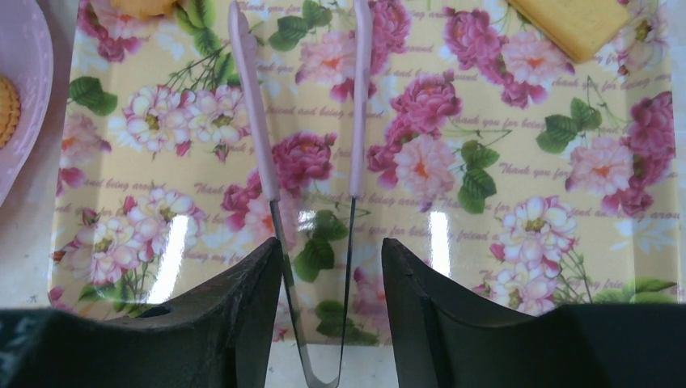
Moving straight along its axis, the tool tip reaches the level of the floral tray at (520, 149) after 0.052 metres.
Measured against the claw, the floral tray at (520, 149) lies right.
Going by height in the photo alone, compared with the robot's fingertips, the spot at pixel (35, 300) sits lower.
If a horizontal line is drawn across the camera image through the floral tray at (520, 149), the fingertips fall below it.
